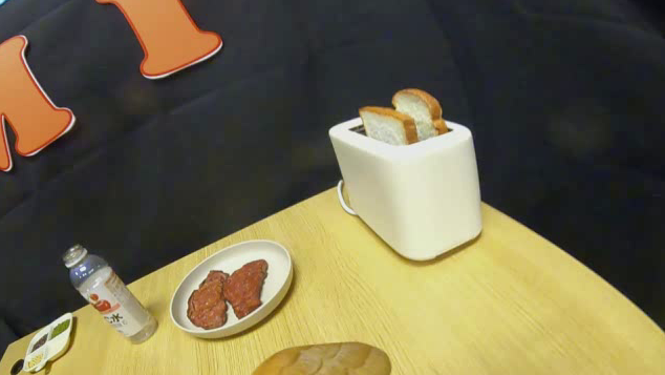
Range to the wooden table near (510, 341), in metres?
It's about 0.253 m away.
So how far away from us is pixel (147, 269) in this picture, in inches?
It's roughly 25.9 in from the lens.
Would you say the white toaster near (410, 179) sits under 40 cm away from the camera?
Yes.
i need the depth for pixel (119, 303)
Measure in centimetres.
The camera is 38.0 cm from pixel (119, 303).
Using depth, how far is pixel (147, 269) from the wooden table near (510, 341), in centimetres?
71.8 cm or so.
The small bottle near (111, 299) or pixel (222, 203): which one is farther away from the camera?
pixel (222, 203)
